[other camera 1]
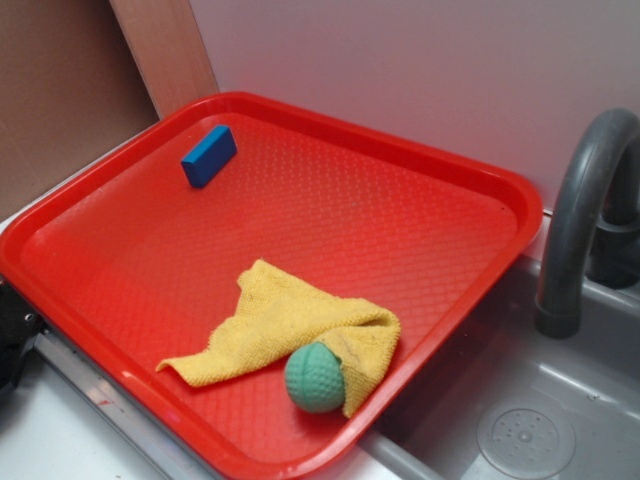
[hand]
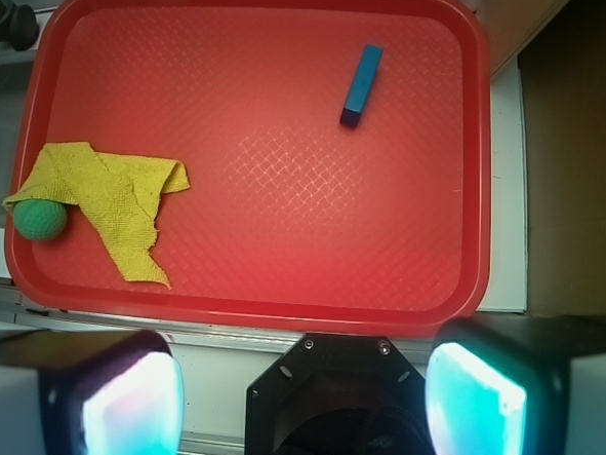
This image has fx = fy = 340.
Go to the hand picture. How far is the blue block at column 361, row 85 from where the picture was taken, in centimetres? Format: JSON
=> {"answer_cm": 28.3}
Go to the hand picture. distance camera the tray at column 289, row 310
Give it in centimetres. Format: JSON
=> {"answer_cm": 27.5}
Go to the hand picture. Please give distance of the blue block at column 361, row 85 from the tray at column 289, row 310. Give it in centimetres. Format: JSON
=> {"answer_cm": 19.6}
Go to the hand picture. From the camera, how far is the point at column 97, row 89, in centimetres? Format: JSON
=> {"answer_cm": 30.3}
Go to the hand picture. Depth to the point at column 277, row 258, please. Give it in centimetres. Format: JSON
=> {"answer_cm": 28.7}
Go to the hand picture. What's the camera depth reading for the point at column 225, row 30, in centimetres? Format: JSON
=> {"answer_cm": 31.2}
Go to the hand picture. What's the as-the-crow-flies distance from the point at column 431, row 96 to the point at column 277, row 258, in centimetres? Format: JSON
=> {"answer_cm": 20.2}
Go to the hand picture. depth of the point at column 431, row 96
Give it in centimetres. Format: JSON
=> {"answer_cm": 30.7}
